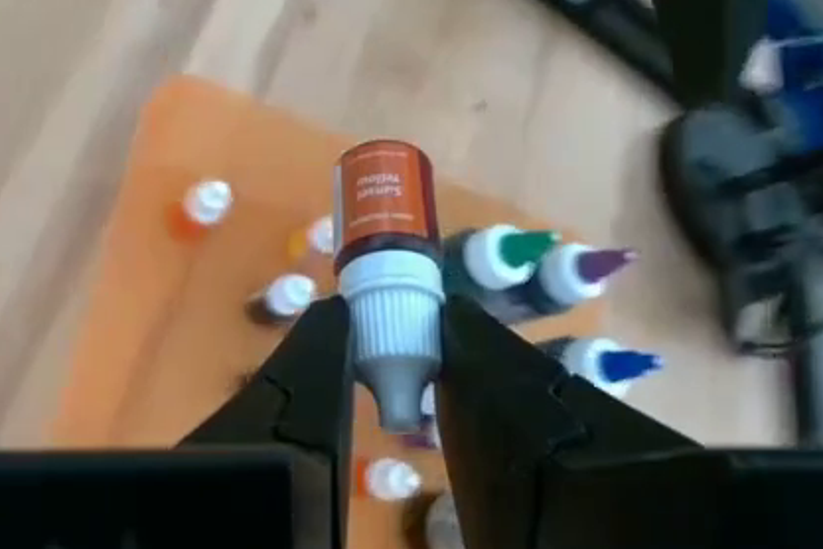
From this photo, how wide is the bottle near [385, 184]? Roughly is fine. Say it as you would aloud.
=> fifteen millimetres
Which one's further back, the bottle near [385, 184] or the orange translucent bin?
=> the orange translucent bin
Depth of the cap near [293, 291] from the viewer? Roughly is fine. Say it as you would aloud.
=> two hundred seventy-eight millimetres
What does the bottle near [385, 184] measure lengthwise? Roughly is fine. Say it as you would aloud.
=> forty-four millimetres
